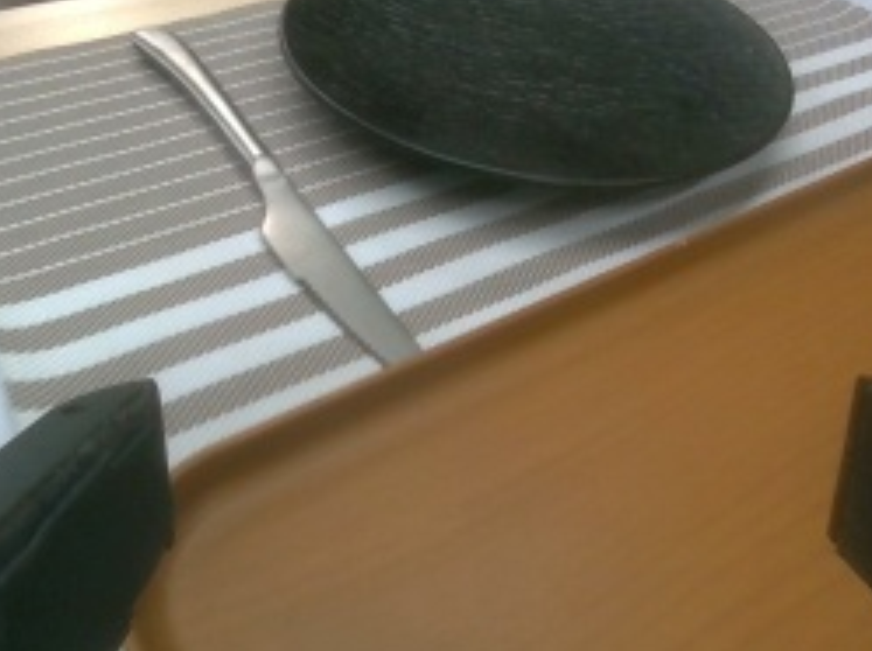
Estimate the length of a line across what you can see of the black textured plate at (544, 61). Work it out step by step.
Physical size ≈ 20.0 cm
Edge pixels: (292, 64), (786, 64)
Apparent size = 786 − 292 = 494 px
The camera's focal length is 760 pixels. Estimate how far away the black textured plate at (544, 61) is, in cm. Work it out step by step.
Distance = focal length × physical size ÷ apparent size = 760 × 20.0 ÷ 494 = 30.8 cm
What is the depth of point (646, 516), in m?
0.189
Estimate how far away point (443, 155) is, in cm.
24.7
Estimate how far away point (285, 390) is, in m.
0.210
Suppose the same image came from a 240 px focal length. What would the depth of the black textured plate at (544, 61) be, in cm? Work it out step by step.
Distance = focal length × physical size ÷ apparent size = 240 × 20.0 ÷ 494 = 9.7 cm
